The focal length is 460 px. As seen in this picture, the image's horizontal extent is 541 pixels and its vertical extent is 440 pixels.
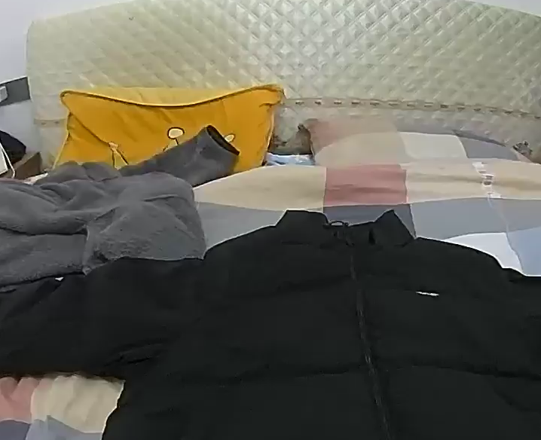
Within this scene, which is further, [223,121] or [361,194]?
[223,121]

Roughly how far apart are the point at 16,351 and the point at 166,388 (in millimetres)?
231

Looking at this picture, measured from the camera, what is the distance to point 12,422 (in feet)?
1.514

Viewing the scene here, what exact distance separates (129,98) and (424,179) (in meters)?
0.824

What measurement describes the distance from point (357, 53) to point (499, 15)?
0.474 meters

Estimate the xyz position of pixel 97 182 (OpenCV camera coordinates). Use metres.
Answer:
(-0.386, -0.098, 1.000)

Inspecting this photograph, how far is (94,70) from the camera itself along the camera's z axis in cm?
132.0

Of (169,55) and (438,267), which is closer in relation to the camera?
(438,267)

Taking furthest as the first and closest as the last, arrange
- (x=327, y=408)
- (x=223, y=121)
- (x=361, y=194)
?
(x=223, y=121) → (x=361, y=194) → (x=327, y=408)

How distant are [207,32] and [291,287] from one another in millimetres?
958

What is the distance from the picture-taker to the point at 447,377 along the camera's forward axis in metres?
0.453

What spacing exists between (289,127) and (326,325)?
93.0cm

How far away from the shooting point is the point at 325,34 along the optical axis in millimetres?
1299

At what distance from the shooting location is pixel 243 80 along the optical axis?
1.343 m

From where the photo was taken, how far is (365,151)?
1.150 m

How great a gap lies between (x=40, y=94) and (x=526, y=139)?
1.572m

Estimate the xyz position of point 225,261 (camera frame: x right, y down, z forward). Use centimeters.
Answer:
(-6.5, 6.0, 67.5)

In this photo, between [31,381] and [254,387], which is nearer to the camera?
[254,387]

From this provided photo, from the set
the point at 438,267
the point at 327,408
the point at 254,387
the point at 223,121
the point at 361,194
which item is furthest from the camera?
the point at 223,121

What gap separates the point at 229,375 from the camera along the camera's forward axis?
19.36 inches

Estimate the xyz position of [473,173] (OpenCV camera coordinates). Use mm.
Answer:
(484, -131, 1056)

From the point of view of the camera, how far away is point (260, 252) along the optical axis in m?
0.686

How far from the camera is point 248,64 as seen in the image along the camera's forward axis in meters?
1.327
